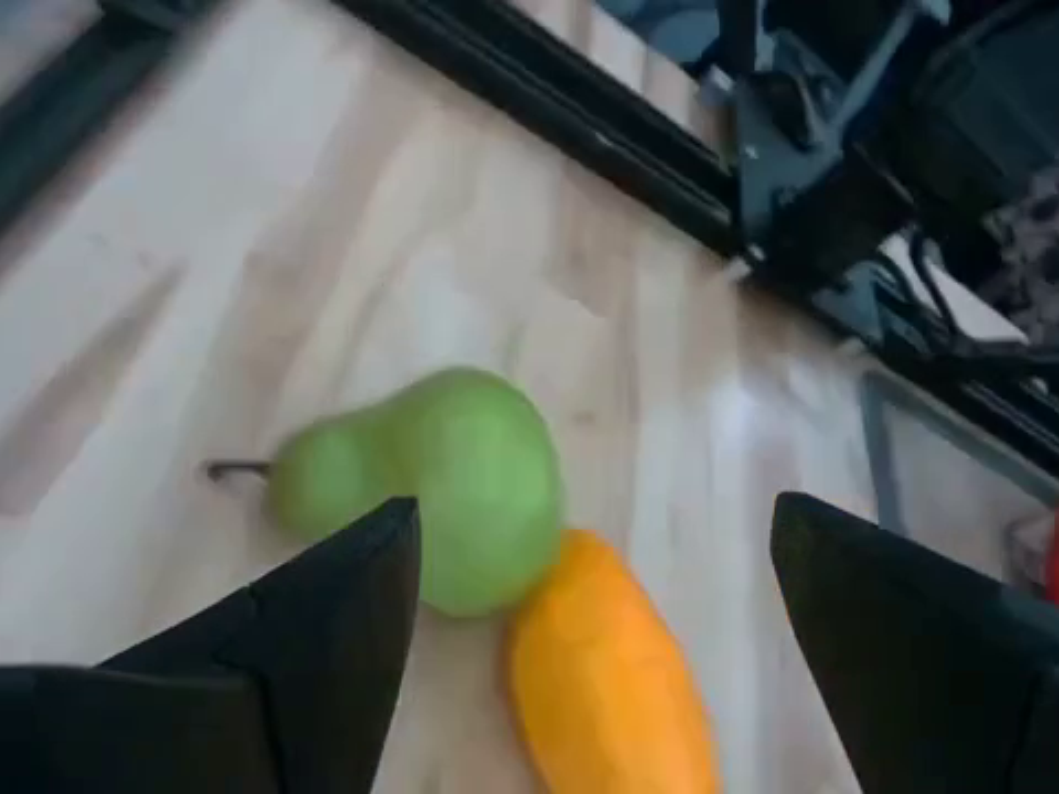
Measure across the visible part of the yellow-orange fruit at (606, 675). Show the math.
Physical span: about 5.5 cm
Endpoints: (516, 713), (677, 647)
Span in the image = sqrt((677 - 516)^2 + (713 - 647)^2) = 174 px
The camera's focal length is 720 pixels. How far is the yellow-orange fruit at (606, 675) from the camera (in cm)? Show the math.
Distance from the camera = focal length * physical span / span in the image = 720 * 5.5 / 174 = 22.8 cm
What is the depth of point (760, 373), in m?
0.42
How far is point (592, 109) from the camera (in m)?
0.44
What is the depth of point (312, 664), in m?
0.07
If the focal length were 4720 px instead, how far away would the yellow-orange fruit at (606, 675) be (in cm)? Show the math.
Distance from the camera = focal length * physical span / span in the image = 4720 * 5.5 / 174 = 149.2 cm
